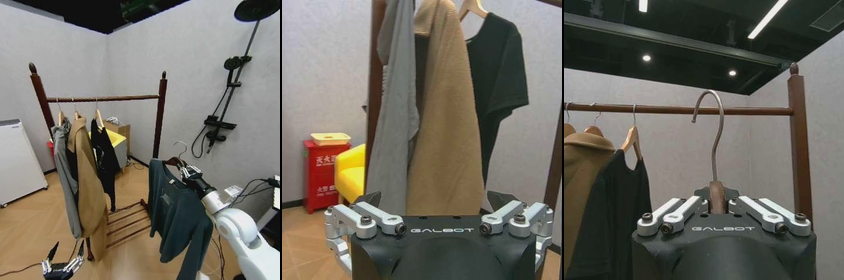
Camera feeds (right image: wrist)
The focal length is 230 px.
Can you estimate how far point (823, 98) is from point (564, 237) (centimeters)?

154.7 centimeters

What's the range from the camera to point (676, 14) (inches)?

170.1 inches

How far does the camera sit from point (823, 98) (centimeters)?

148.3 centimeters

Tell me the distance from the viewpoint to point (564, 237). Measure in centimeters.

48.9 centimeters

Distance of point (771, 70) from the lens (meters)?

5.221 meters

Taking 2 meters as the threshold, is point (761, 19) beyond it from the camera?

Yes

